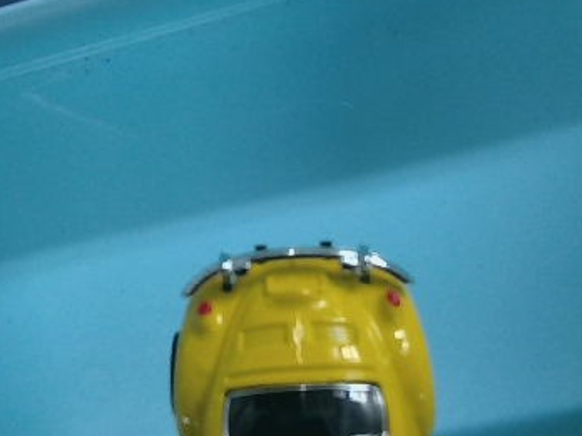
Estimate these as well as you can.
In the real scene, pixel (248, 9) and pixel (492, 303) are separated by 12 centimeters, point to point.
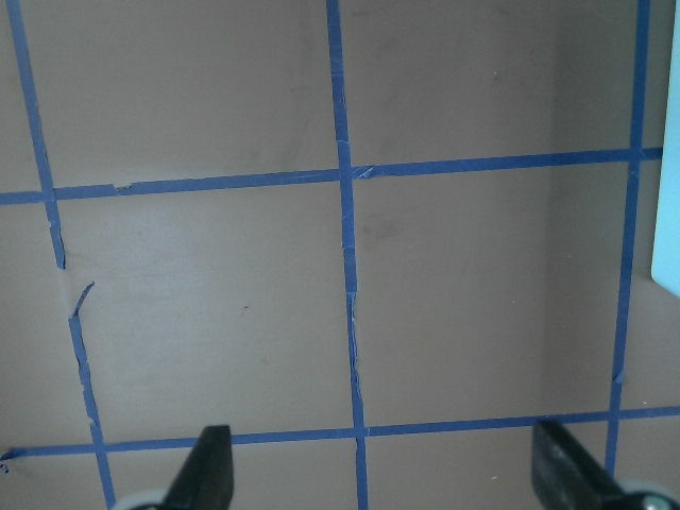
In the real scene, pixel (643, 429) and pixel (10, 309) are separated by 59 centimeters, point to point.
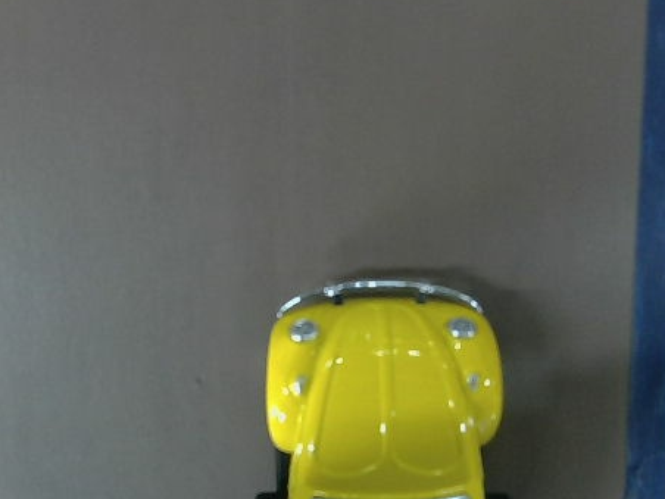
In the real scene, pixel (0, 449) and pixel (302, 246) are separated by 8 centimeters, point to point.
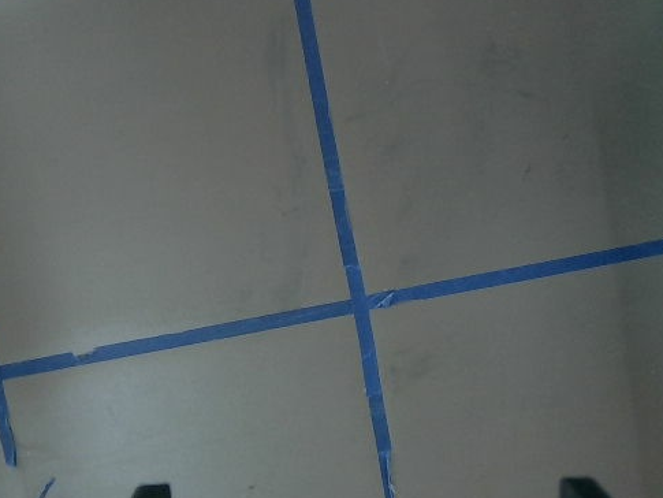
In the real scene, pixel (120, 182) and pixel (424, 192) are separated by 19 centimeters, point to point.
